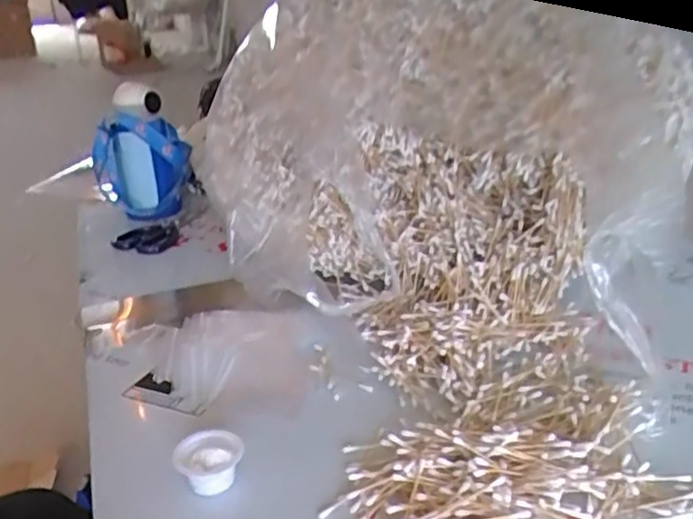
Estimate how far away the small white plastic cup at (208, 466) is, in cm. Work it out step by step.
Edges: (172, 455), (242, 455)
Physical span ≈ 5.6 cm
Apparent span = 242 - 172 = 70 px
Focal length ≈ 680 px
Distance from the camera = focal length * physical span / apparent span = 680 * 5.6 / 70 = 54.4 cm
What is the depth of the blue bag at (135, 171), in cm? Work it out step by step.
Edges: (134, 114), (134, 219)
Physical span ≈ 17.0 cm
Apparent span = 219 - 114 = 105 px
Distance from the camera = focal length * physical span / apparent span = 680 * 17.0 / 105 = 110.1 cm
